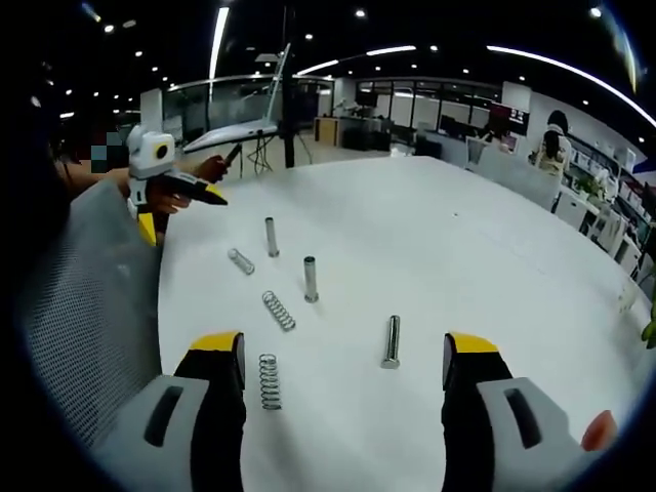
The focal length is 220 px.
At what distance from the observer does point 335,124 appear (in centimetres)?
437.4

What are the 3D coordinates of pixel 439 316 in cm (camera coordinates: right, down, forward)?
(12.2, 8.6, 22.7)

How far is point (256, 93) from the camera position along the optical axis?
4094 millimetres

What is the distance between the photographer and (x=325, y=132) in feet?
15.337

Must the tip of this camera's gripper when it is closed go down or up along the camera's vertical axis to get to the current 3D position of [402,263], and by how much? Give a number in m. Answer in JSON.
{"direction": "up", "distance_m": 0.033}

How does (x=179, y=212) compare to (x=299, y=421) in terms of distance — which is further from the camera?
(x=179, y=212)

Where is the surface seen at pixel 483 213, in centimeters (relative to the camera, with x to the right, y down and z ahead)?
(40.1, -8.2, 49.2)

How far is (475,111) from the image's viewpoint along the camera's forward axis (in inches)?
130.04

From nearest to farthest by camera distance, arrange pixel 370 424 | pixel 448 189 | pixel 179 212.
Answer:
pixel 370 424 → pixel 179 212 → pixel 448 189

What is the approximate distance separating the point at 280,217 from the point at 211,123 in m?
5.438

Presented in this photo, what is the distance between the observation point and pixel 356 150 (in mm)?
4472

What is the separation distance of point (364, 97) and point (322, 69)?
4.815 feet

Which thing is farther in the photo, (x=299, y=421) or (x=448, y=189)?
(x=448, y=189)

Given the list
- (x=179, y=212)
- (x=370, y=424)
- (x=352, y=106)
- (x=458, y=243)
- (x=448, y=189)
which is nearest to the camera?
(x=370, y=424)

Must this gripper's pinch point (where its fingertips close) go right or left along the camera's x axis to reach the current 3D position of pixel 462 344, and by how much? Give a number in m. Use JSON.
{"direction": "right", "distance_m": 0.045}

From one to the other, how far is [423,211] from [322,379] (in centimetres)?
41.6

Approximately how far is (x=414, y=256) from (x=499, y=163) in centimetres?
101.8

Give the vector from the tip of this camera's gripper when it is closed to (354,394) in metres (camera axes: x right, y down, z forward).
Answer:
(0.012, 0.068, 0.030)

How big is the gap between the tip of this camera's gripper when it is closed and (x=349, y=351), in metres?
0.080

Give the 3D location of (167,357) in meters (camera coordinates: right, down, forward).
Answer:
(-0.180, 0.121, 0.157)

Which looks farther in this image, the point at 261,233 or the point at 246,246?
the point at 261,233

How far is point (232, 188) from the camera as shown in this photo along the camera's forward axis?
556 millimetres

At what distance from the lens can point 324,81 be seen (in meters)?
4.611

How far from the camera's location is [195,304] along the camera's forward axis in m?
0.222

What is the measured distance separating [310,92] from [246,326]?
233.16 inches

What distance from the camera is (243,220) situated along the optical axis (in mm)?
397

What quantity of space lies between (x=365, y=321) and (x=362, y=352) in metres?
0.039
